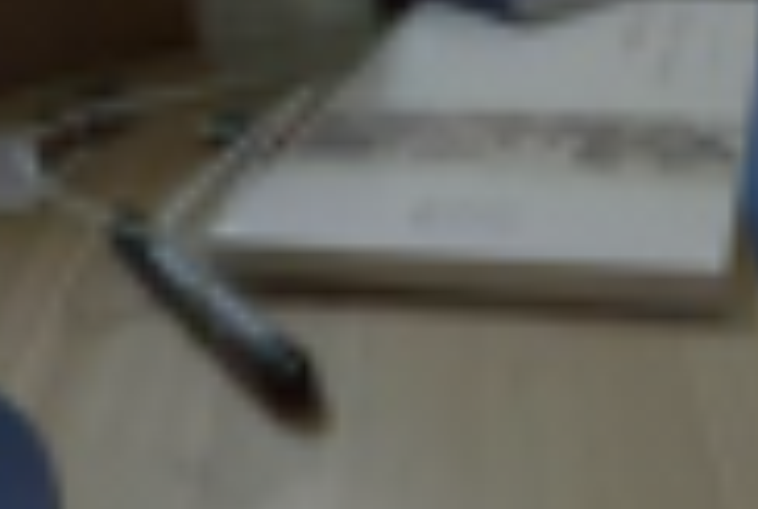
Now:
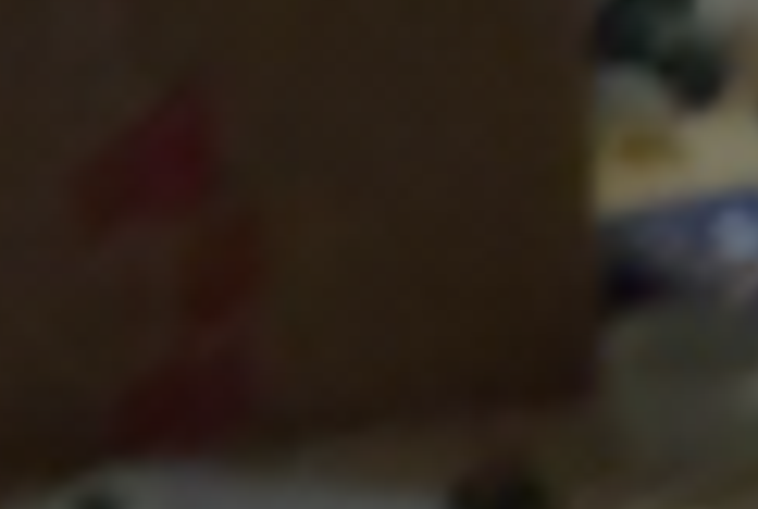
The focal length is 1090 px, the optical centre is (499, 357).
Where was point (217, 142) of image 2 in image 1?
out of view
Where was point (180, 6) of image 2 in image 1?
out of view
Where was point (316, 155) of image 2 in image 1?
out of view
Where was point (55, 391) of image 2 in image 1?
out of view
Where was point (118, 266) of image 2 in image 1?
out of view
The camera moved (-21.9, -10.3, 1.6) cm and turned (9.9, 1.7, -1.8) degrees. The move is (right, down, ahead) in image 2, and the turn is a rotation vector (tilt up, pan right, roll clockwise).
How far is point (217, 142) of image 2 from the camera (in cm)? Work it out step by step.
Same point in image 1: out of view, so can't triangulate
Estimated depth ≈ 48.7 cm
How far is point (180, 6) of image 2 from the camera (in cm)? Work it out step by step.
Same point in image 1: out of view, so can't triangulate
Estimated depth ≈ 45.4 cm
